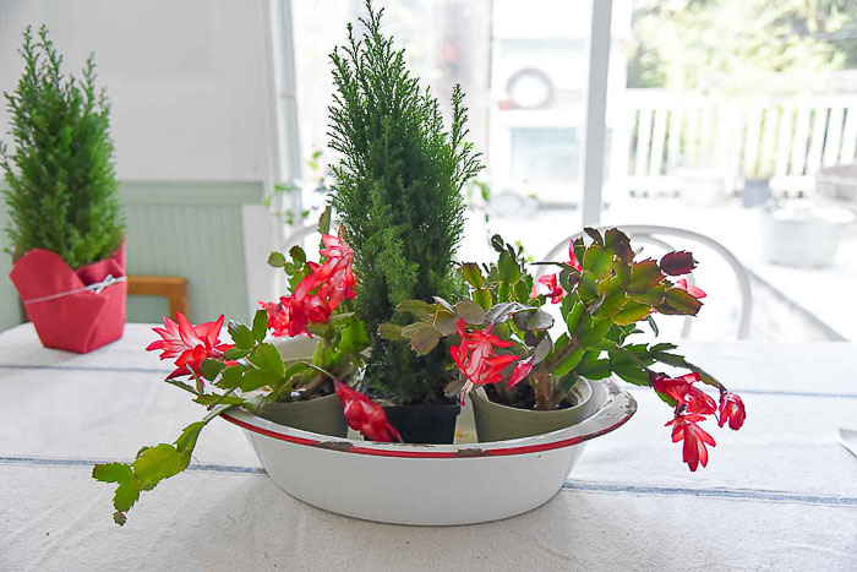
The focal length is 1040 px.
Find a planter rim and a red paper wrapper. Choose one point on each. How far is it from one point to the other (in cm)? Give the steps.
Planter rim: pixel (514, 446), depth ~ 80.0 cm
Red paper wrapper: pixel (72, 299), depth ~ 125.0 cm
Offset across the image ~ 50.3 cm
Depth offset = 125.0 - 80.0 = 45.0 cm
Distance = sqrt(offset across the image**2 + depth offset**2) = sqrt(50.3**2 + 45.0**2) = 67.5 cm
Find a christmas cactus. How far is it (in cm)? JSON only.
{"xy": [584, 338], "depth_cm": 82.2}
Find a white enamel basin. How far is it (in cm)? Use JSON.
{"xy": [427, 468], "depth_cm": 80.7}
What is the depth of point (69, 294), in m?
1.25
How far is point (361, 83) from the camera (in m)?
0.85
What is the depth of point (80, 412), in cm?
108.0
